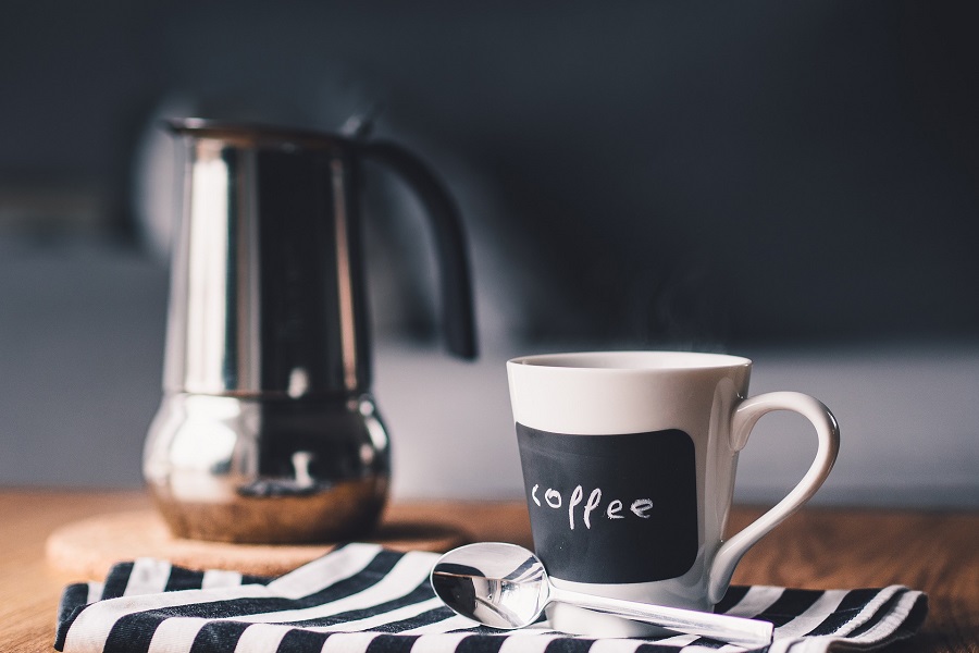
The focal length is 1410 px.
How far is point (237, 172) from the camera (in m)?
0.62
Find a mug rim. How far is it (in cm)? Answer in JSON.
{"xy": [631, 361], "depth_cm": 54.0}
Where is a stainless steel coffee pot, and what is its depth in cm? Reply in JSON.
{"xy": [281, 337], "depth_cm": 62.4}
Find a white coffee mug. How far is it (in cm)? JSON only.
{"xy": [644, 472], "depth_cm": 48.0}
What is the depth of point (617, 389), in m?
0.48
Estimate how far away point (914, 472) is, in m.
0.86
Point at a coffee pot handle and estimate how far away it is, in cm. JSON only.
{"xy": [444, 243], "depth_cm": 66.1}
